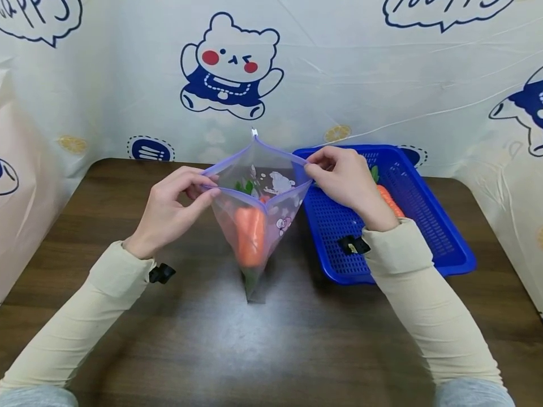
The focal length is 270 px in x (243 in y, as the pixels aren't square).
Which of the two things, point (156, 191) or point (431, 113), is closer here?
point (156, 191)

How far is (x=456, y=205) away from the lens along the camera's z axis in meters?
0.709

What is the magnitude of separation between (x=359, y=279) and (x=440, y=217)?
0.722 ft

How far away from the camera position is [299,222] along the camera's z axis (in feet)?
2.032

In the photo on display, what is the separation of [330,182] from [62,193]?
26.61 inches

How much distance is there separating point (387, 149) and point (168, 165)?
574 mm

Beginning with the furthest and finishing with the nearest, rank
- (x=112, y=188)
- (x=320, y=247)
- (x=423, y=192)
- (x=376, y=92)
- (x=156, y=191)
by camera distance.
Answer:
(x=112, y=188) > (x=423, y=192) > (x=376, y=92) > (x=320, y=247) > (x=156, y=191)

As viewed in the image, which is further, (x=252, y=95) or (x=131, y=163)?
(x=131, y=163)

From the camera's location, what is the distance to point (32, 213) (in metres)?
0.506

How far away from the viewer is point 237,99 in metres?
0.537

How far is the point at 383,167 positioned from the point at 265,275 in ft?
1.350

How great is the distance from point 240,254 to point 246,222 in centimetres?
6.4

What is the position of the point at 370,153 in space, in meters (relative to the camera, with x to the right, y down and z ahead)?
(0.246, -0.138, 0.680)

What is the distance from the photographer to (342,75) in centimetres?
48.5

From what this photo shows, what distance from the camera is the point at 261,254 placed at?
0.460 m

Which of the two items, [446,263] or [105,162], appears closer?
[446,263]

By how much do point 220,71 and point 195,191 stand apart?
0.269 m

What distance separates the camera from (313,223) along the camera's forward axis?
49.2 cm

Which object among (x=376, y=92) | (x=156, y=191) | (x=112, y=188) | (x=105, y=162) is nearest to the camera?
(x=156, y=191)

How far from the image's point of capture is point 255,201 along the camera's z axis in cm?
33.3

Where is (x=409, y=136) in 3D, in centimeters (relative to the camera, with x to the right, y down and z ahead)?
(31.8, -17.2, 63.3)

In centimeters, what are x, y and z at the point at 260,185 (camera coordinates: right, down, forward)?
(-2.0, -3.6, 48.2)

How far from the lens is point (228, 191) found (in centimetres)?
34.6
